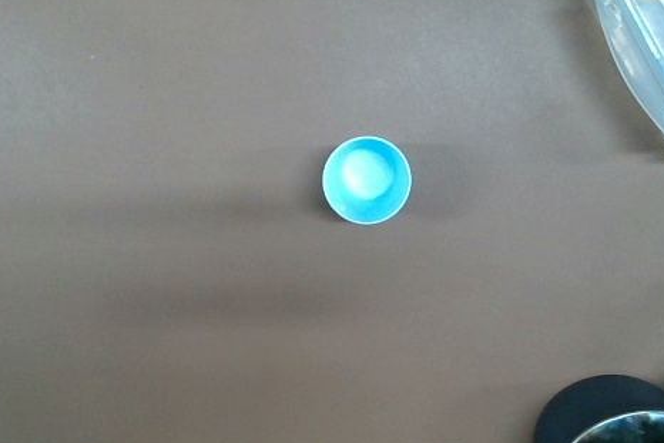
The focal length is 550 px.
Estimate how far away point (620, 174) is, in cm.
52.8
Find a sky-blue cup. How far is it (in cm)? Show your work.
Pixel: (366, 183)
Edges: (322, 180), (411, 180)
Apparent span = 411 - 322 = 89 px
True span: about 8.3 cm
Distance from the camera = focal length * true span / apparent span = 550 * 8.3 / 89 = 51.3 cm
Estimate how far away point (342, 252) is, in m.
0.58
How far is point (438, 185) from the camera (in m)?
0.55
